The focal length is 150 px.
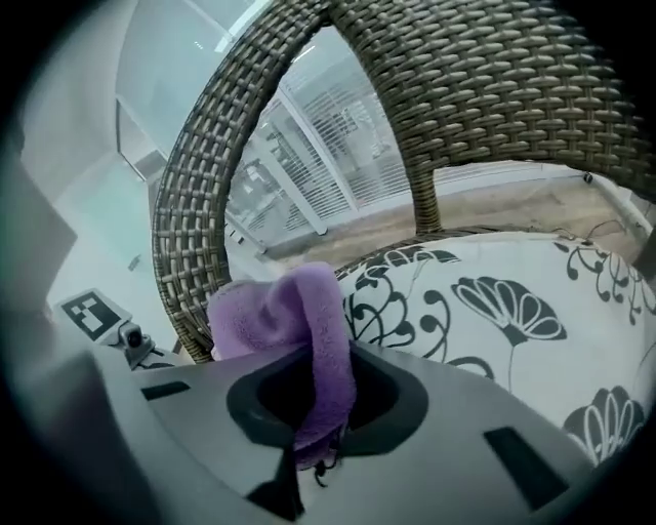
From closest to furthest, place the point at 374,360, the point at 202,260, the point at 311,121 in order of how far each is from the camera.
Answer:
1. the point at 374,360
2. the point at 202,260
3. the point at 311,121

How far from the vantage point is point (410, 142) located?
0.315ft

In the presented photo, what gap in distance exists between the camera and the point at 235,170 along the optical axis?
0.127 metres

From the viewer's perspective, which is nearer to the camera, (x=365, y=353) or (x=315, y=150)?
(x=365, y=353)

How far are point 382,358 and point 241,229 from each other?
140.1 centimetres

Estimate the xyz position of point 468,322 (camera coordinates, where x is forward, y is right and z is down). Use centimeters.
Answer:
(6.3, 7.3, 3.0)

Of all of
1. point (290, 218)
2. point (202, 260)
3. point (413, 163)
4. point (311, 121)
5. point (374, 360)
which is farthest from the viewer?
point (290, 218)

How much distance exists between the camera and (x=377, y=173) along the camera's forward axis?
74.2cm

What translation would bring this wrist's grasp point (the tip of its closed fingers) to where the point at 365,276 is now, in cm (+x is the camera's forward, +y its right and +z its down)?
(0.9, 3.4, -4.5)

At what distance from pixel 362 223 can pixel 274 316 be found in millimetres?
867

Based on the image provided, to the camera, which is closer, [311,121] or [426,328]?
[426,328]

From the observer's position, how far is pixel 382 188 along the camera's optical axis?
2.596 ft

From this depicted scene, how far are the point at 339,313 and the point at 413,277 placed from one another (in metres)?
0.053

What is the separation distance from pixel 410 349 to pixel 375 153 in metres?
0.875

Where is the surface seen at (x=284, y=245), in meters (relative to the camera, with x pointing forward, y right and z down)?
(1.228, -0.371, -0.159)

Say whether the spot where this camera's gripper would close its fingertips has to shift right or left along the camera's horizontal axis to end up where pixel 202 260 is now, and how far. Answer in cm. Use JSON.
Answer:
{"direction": "left", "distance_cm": 12.0}

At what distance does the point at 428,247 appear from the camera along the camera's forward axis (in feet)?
0.330

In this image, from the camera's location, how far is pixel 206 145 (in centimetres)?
10.4

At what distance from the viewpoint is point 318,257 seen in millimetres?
924

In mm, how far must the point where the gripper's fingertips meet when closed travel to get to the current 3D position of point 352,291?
41

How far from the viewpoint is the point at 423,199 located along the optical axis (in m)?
0.124

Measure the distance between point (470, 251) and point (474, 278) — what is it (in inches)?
0.78

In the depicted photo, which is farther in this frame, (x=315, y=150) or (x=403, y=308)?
(x=315, y=150)

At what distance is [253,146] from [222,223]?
2.858 ft

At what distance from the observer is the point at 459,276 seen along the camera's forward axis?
0.255ft

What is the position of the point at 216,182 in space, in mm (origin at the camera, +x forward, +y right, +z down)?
(121, -110, -81)

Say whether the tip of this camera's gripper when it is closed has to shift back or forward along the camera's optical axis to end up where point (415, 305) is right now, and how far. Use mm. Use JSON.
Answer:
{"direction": "back", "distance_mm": 21}
